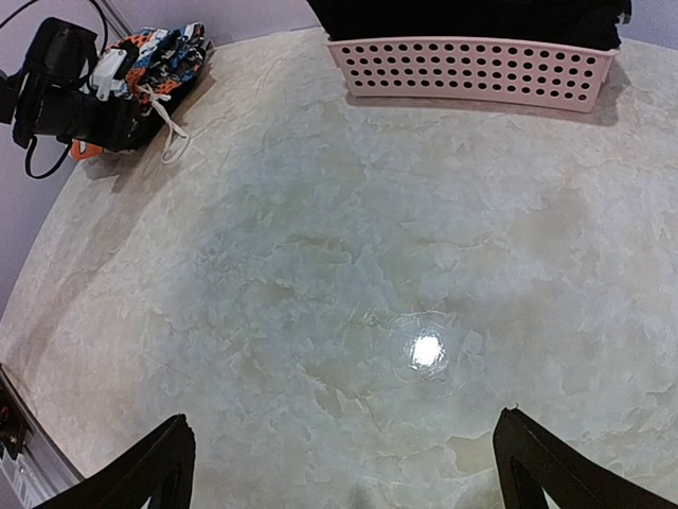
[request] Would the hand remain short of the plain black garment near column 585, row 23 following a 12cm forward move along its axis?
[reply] Yes.
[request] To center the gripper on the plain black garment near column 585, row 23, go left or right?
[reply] right
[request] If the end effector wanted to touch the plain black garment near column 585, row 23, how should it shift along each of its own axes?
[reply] Right 22.8cm, then up 18.2cm, then forward 23.9cm.
